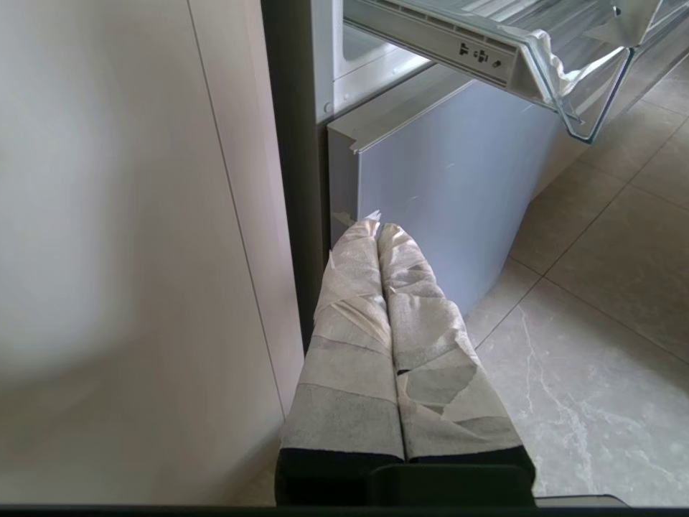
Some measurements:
The spot at [606, 238] and the spot at [575, 330]: which is further from the camera? Format: JSON
=> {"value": "spot at [606, 238]"}
If I'm looking through this camera, how far away is the spot at [466, 235], in centimetres? A rough figure will do. Format: JSON
=> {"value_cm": 89}
What is the distance between the spot at [90, 368] and the spot at [606, 238], measured point to point, in centimetres? A rough figure will do. Format: JSON
=> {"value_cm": 154}
